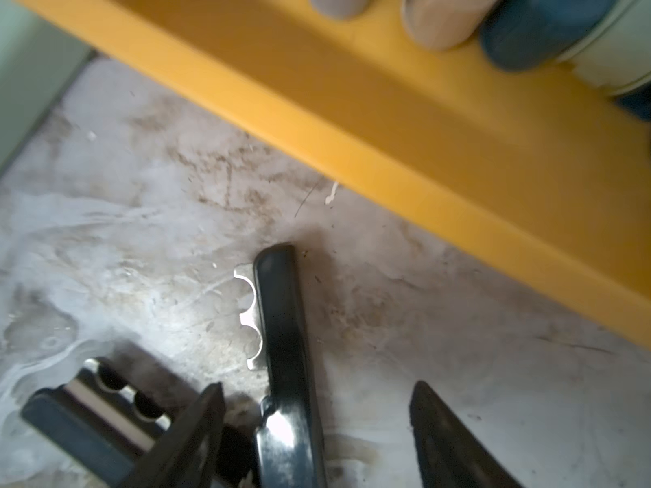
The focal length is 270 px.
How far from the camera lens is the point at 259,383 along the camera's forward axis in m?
0.129

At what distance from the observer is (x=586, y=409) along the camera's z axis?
0.132 metres

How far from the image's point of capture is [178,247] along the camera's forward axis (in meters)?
0.124

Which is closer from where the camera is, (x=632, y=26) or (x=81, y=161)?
(x=632, y=26)

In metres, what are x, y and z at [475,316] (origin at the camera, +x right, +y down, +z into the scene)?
(0.069, 0.031, 0.129)

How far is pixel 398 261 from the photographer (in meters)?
0.126

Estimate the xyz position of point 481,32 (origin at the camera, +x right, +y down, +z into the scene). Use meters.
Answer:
(0.062, -0.078, 0.110)

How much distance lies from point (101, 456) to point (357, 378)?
10.5 centimetres

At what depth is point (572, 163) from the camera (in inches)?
4.78

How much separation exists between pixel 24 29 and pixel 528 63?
18.4cm

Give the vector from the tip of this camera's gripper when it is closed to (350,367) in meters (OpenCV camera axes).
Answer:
(0.013, 0.004, 0.034)

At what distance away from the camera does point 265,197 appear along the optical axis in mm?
123

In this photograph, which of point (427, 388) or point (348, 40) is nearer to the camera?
point (427, 388)

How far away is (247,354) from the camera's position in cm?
12.8

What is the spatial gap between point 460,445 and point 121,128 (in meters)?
0.165

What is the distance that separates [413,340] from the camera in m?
0.129

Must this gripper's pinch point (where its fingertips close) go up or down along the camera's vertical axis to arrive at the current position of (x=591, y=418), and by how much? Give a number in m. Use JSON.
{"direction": "down", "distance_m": 0.027}

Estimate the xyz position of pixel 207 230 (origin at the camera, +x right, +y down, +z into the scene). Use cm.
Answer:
(-5.4, -0.6, 12.4)

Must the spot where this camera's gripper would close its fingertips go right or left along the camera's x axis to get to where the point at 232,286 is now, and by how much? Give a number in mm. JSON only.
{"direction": "left", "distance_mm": 41}

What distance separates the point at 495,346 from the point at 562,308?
1.35 inches

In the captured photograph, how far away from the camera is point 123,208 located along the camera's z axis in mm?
122

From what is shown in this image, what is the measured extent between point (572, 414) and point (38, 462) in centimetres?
25.8

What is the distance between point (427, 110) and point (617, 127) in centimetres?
8.1

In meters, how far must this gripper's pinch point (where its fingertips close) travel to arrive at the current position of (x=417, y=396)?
0.033
